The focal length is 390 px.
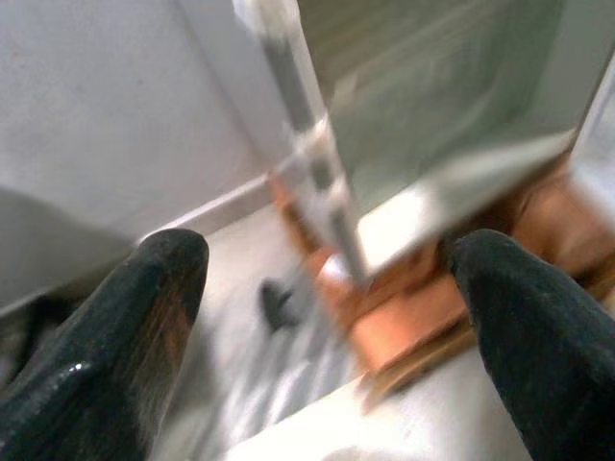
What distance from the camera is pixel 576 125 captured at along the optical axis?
551 mm

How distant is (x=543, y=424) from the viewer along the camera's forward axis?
6.9 centimetres

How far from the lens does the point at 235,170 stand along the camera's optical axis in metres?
0.893

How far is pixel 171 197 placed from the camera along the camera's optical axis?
0.884 metres

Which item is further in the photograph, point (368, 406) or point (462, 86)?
point (368, 406)

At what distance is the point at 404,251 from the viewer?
0.533m

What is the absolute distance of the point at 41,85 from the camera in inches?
24.10

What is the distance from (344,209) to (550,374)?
314mm

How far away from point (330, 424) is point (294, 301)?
0.258m

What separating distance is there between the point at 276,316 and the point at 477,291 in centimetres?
81.0

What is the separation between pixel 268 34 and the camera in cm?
23.6

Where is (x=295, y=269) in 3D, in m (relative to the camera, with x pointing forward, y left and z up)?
(0.916, 0.028, -0.100)

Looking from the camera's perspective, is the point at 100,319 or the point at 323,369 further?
the point at 323,369

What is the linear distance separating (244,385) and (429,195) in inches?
21.90

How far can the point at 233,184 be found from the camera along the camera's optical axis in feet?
3.033

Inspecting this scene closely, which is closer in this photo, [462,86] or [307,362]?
[462,86]

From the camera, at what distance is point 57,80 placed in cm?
61.4

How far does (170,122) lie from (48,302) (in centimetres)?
56.2

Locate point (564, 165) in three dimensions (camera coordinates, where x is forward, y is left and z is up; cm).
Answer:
(55.9, -37.1, 8.8)

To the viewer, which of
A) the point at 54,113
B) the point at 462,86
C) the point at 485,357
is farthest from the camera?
the point at 54,113

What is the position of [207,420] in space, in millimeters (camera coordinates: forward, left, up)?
(805, 208, -402)

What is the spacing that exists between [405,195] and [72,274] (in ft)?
2.652

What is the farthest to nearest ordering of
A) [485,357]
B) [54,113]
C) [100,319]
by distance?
[54,113], [485,357], [100,319]
